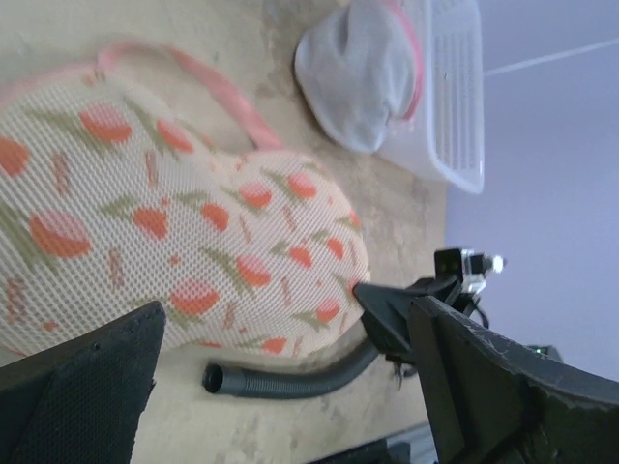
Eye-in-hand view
point (402, 239) distance from lens (inches)	26.4
Euclidean distance point (312, 324) to point (615, 356) (inches)	24.4
direct distance point (402, 239)–point (453, 52) (inches)	13.9
point (565, 152) camera depth (inches)	31.1
